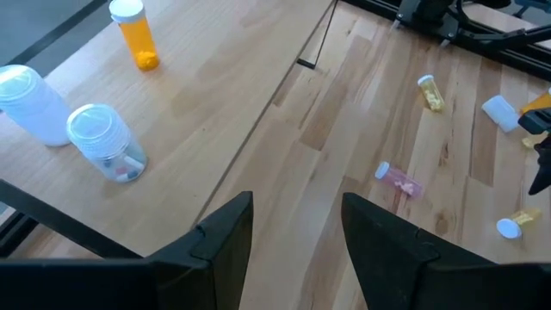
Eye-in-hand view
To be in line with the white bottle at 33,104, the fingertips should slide 0.177 m to the left.
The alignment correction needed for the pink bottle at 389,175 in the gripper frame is 0.153 m to the right and 0.108 m down.
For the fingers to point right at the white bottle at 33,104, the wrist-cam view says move up.
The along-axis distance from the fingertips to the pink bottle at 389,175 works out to 0.279 m.
